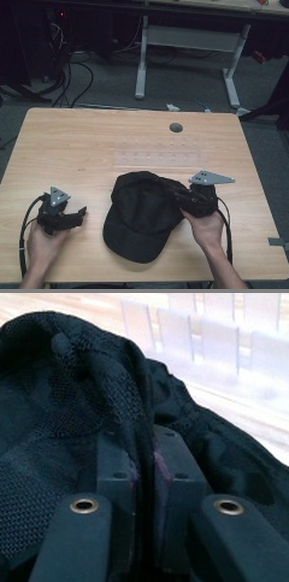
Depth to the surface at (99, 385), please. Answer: around 9.9 cm
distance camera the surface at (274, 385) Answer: around 25.3 cm
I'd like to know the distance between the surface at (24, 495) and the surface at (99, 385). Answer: around 3.7 cm
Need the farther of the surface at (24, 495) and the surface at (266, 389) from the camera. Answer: the surface at (266, 389)
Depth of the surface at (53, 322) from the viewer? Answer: around 11.2 cm
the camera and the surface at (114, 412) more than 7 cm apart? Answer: yes
